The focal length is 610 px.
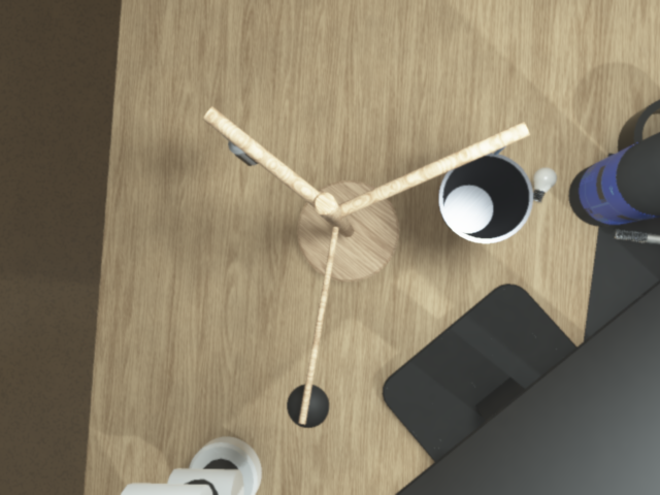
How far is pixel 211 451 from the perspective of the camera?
2.455 ft

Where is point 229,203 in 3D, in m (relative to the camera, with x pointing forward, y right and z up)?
(0.793, -0.133, 0.058)

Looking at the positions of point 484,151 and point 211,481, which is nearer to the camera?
point 484,151

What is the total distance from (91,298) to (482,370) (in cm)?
114.8

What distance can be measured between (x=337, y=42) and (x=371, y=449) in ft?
1.711

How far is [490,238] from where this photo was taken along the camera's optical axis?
1.838 feet

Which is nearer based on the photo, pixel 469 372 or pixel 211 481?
pixel 211 481

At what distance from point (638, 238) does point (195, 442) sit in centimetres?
60.2

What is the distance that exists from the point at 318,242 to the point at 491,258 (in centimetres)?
21.5

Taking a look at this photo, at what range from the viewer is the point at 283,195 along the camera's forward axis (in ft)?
2.584

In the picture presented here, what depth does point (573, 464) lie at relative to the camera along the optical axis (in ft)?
1.419

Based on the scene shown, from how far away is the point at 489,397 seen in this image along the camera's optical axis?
28.93 inches

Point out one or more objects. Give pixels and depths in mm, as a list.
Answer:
- ball (315,406): 543 mm
- monitor (586,406): 498 mm
- bolt (650,238): 734 mm
- bulb (542,183): 739 mm

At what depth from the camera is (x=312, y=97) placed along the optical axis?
2.589ft

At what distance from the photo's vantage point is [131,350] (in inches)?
31.39

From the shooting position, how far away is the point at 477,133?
0.770 m

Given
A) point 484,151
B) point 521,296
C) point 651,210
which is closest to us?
point 484,151

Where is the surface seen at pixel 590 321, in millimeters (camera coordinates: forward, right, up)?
(750, 312, -88)
